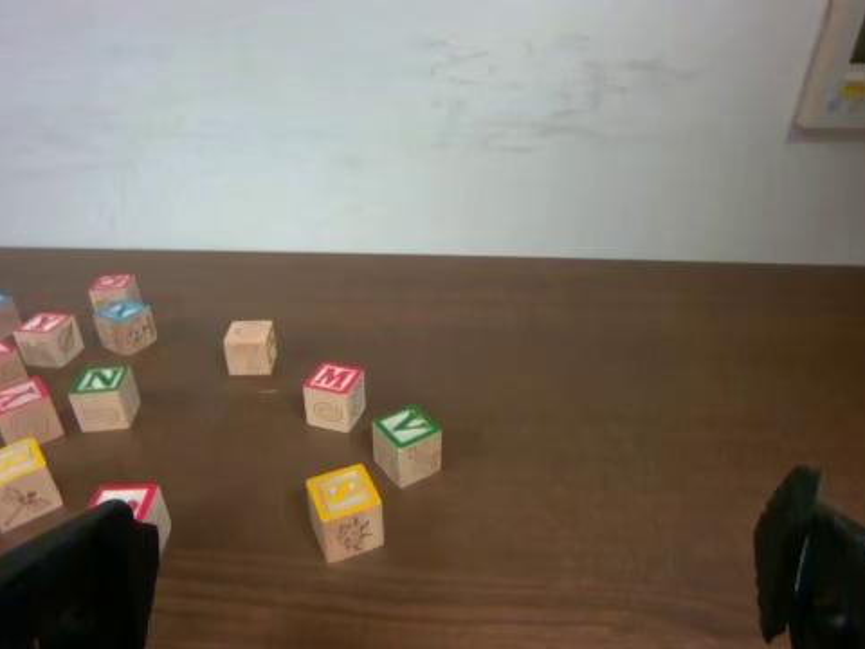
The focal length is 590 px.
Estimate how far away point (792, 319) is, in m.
0.515
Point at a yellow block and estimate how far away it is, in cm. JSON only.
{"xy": [8, 462], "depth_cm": 30.9}
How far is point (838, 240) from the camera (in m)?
0.605
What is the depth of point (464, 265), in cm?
60.5
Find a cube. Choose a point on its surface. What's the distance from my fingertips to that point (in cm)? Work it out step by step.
Where the fingertips would meet: at (424, 537), depth ≈ 9.5 cm
Cube: at (103, 393), depth ≈ 36.7 cm
Forward = object depth - fingertip depth = 36.7 - 9.5 = 27.2 cm
Right of the fingertips ≈ -20.3 cm
Down from the fingertips ≈ 1.0 cm
Distance = sqrt(forward^2 + right^2 + down^2) = sqrt(27.2^2 + (-20.3)^2 + 1.0^2) = 34.0 cm
